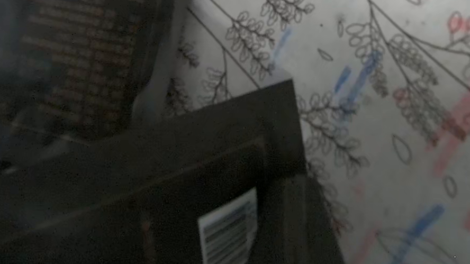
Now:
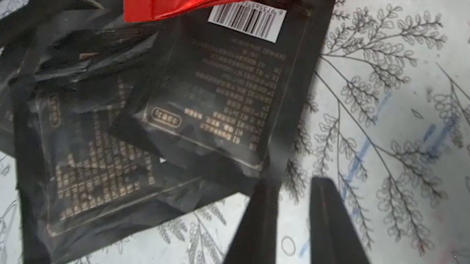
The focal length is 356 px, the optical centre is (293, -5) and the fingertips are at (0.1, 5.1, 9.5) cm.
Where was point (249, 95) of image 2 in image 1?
[97, 58]
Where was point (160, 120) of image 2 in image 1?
out of view
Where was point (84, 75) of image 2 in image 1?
out of view
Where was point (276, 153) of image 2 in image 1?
[148, 129]
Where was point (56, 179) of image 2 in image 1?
out of view
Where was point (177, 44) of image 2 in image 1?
out of view
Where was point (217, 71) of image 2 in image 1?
[50, 31]
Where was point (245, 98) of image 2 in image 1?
[92, 64]
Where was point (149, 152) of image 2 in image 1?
out of view
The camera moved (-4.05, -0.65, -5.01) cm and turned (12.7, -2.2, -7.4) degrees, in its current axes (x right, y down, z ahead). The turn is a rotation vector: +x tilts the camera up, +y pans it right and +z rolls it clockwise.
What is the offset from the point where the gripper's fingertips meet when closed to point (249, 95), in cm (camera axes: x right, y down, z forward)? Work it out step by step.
Same point in image 1: (97, 58)
Lens distortion: small
With the camera's turn undone = (97, 58) rotated by (-12.7, 2.2, 7.4) degrees = (92, 115)
Parallax in x = 92 − 249 = -157 px
Pixels from centre = 92 − 293 = -201 px
Depth = (focal length × move right − pixels from centre × move ahead) / parallax = (356 × (-4.05) − (-201) × (-5.01)) / (-157) = (-1441.8 − 1007.01) / (-157) = -2448.81 / (-157) = 15.6 cm
Right of the camera ≈ -1.9 cm
Down from the camera ≈ 4.1 cm
From the fingertips = (right, down, depth) − fingertips = (-1.9, 4.1, 15.6) − (0.1, 5.1, 9.5) = (-2.0, -1.0, 6.1) cm
Between the fingers? no
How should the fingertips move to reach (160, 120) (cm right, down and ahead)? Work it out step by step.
Same point in image 1: out of view, so can't triangulate
Estimated depth ≈ 16.0 cm
Right of the camera ≈ -6.0 cm
Down from the camera ≈ 5.2 cm
From the fingertips = (right, down, depth) − fingertips = (-6.0, 5.2, 16.0) − (0.1, 5.1, 9.5) = (-6.1, 0.1, 6.5) cm
Between the fingers? no
